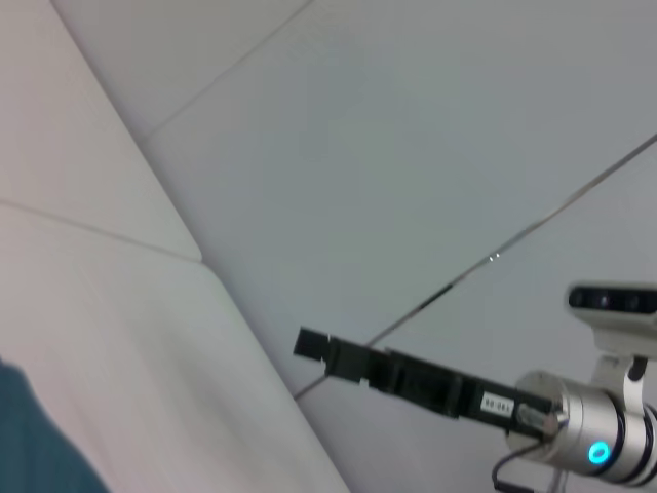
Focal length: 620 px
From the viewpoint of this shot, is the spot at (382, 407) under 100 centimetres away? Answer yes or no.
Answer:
yes
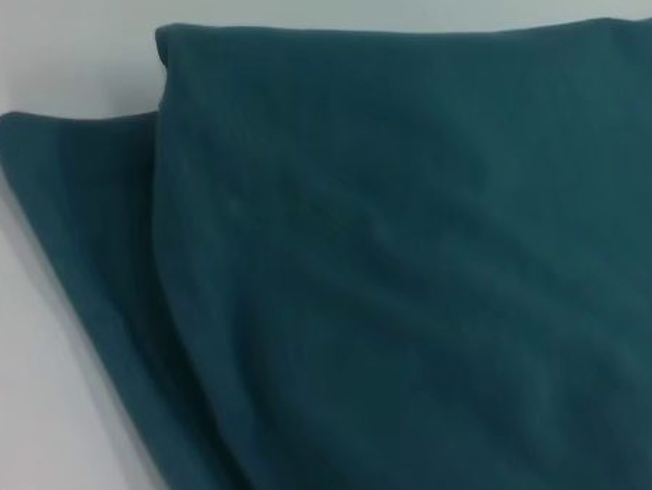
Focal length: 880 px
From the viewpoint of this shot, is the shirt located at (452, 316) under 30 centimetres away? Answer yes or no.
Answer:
yes
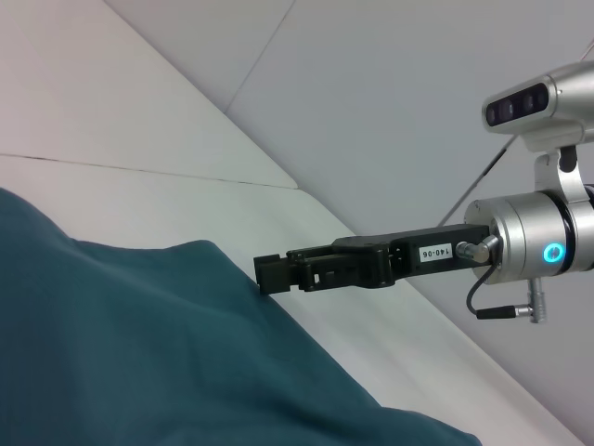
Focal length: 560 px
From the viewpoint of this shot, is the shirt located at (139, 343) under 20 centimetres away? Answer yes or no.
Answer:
no
